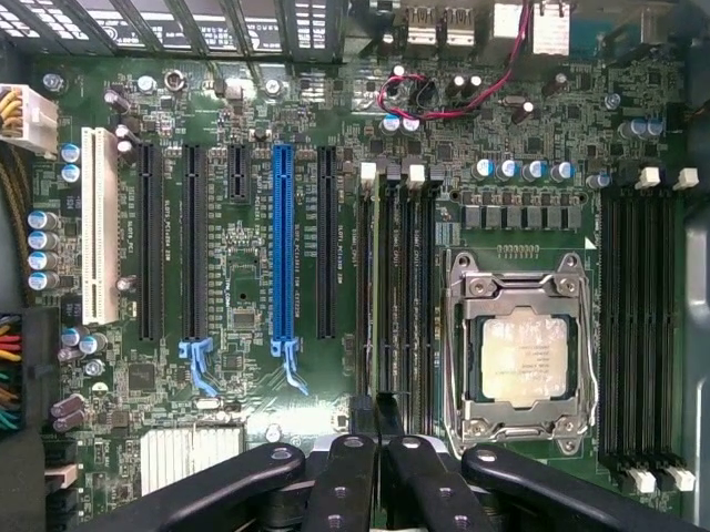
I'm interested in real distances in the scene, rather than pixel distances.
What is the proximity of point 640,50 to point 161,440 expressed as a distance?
288mm

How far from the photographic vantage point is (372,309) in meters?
0.212

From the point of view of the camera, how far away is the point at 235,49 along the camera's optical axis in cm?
19.8

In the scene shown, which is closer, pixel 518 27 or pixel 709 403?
pixel 518 27

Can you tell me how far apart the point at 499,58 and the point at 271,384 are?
0.191 meters

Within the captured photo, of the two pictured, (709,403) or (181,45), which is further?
(709,403)

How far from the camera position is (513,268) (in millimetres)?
219

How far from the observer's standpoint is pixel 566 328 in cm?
21.8

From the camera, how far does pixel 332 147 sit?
0.201 meters

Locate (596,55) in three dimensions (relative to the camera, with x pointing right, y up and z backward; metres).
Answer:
(0.124, 0.110, -0.220)

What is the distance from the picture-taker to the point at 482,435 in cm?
21.5

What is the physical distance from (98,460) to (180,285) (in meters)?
0.091

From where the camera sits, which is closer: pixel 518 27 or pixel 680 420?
pixel 518 27

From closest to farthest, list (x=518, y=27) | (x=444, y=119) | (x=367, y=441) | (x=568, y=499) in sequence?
(x=568, y=499), (x=367, y=441), (x=518, y=27), (x=444, y=119)

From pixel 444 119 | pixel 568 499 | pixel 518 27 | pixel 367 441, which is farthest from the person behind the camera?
pixel 444 119

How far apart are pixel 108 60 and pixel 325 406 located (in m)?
0.193

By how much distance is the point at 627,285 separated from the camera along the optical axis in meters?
0.219

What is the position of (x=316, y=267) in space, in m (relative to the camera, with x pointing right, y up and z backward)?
(-0.018, 0.002, -0.209)

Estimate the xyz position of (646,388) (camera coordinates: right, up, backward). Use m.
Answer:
(0.150, -0.060, -0.222)

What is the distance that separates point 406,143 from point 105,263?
5.89 inches

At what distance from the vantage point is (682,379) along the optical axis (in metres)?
0.228

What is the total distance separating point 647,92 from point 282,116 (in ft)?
0.619

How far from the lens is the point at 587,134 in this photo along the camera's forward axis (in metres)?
0.222
